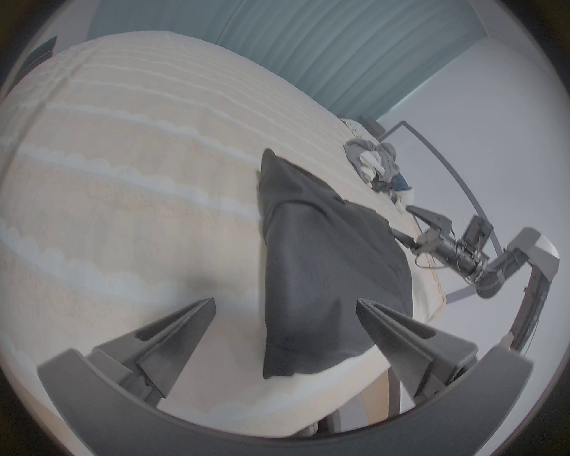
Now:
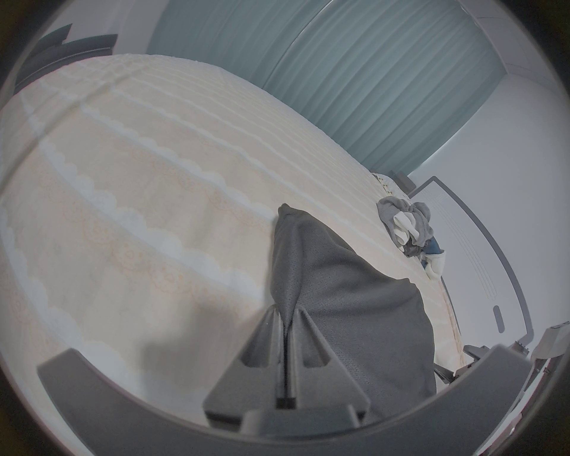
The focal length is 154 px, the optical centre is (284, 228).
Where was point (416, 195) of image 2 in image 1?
[386, 138]
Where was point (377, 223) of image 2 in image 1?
[344, 162]
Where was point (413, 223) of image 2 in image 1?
[379, 160]
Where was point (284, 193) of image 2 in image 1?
[251, 137]
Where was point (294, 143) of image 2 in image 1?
[256, 93]
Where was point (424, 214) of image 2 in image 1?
[390, 152]
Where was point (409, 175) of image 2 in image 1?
[378, 120]
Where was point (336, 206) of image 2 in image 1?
[301, 146]
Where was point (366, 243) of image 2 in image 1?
[332, 177]
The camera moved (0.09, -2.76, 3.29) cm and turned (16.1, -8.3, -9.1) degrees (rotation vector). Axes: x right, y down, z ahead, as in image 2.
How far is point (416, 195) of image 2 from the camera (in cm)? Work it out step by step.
Match in image 1: (386, 138)
Lens distortion: too large to triangulate
Depth ≈ 113.5 cm
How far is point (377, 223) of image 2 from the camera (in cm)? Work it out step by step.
Match in image 1: (344, 162)
Lens distortion: too large to triangulate
Depth ≈ 37.5 cm
